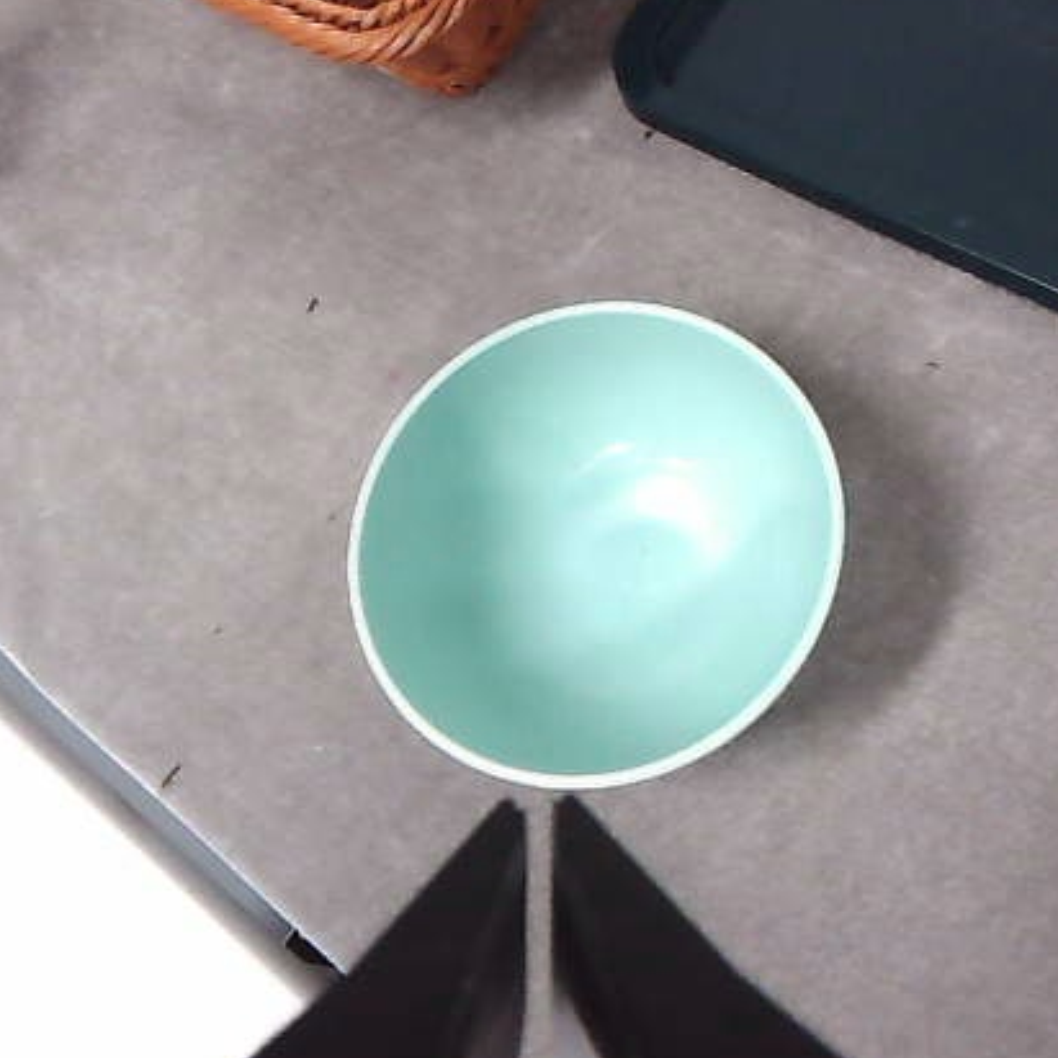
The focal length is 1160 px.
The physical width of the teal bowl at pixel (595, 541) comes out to 12.4 centimetres.
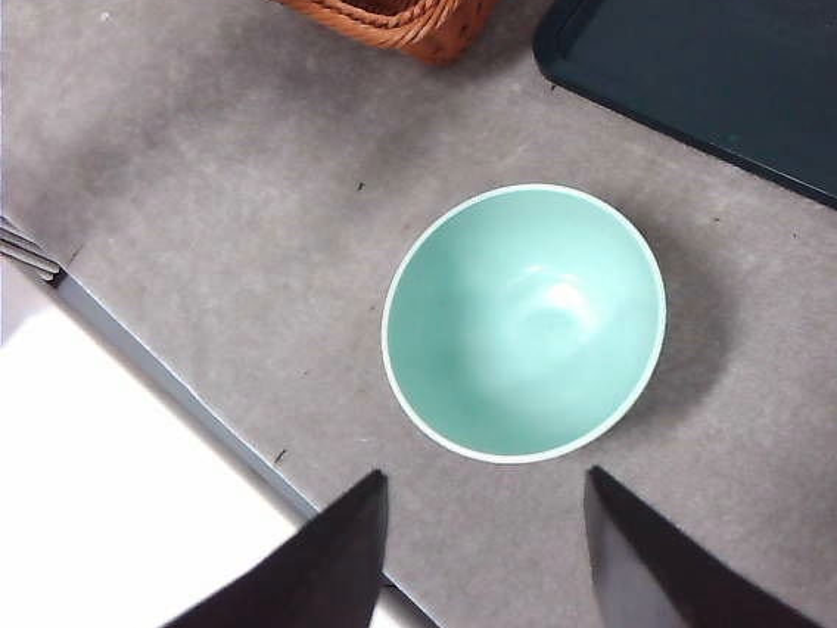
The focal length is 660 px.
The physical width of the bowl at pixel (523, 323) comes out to 12.4 centimetres.
